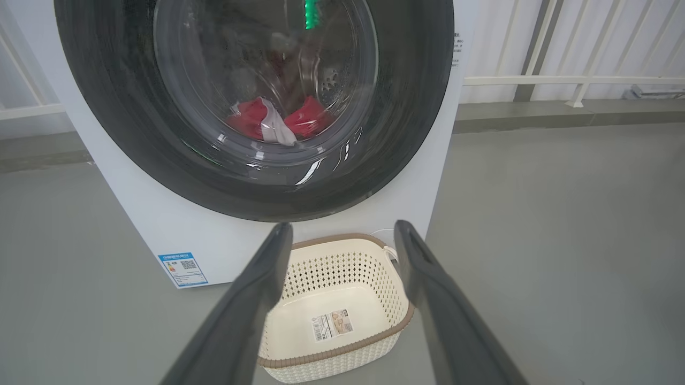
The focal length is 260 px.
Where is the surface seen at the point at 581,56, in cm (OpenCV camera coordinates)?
(113.5, -61.6, 117.5)

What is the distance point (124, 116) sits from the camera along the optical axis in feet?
1.082

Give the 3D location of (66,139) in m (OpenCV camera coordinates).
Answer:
(-1.161, -0.202, 1.070)

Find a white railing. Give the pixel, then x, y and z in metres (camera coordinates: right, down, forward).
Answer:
(561, 81), at (1.056, -0.507, 1.211)

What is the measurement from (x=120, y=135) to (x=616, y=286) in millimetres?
985

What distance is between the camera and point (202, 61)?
39.6cm

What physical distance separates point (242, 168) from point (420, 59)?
307 millimetres

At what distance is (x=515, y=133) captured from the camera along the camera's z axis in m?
1.170

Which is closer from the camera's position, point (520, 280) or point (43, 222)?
point (520, 280)

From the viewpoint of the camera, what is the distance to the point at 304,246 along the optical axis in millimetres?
540

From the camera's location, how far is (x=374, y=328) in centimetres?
51.7

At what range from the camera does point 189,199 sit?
1.342 ft

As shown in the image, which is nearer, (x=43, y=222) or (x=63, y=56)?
(x=63, y=56)

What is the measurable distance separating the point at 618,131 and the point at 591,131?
12.4 centimetres

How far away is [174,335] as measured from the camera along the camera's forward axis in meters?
0.529

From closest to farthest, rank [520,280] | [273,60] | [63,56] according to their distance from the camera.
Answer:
1. [63,56]
2. [273,60]
3. [520,280]

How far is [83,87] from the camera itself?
0.972ft

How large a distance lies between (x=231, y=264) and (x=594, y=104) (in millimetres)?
1734
